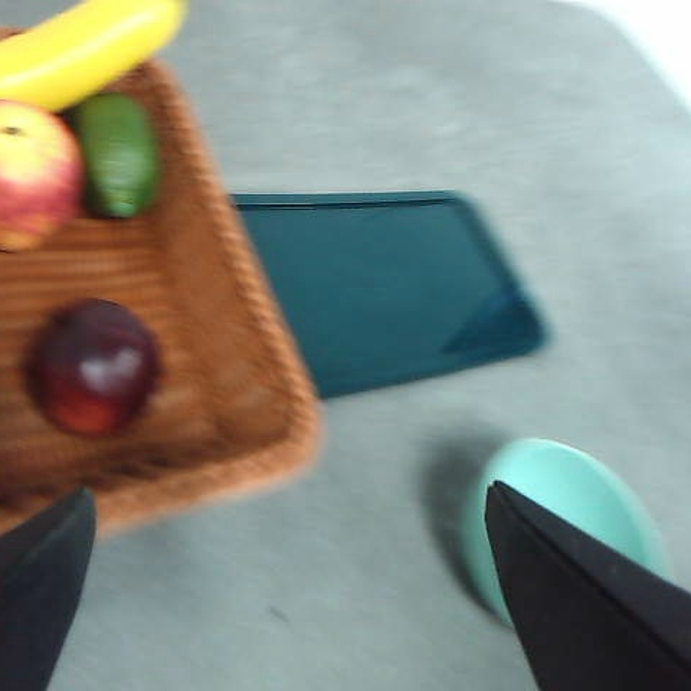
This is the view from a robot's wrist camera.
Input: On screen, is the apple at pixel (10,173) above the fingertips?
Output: Yes
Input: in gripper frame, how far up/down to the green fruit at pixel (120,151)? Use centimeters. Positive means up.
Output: 4.5
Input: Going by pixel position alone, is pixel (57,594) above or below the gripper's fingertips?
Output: Below
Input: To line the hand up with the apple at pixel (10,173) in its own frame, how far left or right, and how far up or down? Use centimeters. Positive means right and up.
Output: (-13.8, 3.8)
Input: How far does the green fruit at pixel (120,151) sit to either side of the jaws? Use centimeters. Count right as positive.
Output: -9.9
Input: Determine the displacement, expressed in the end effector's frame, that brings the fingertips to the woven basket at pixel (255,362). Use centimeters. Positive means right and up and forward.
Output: (-2.1, -6.0, 22.1)
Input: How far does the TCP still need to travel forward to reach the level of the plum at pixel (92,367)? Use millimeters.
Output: 164
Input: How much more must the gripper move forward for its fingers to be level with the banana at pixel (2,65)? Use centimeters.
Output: 27.7
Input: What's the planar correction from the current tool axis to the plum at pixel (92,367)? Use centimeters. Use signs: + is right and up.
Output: (-9.0, -4.0)
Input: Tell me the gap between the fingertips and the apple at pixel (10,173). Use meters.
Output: 0.264
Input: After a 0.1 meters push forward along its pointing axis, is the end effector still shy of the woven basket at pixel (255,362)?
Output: Yes
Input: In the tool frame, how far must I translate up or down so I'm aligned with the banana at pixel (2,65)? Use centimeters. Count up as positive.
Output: 8.9
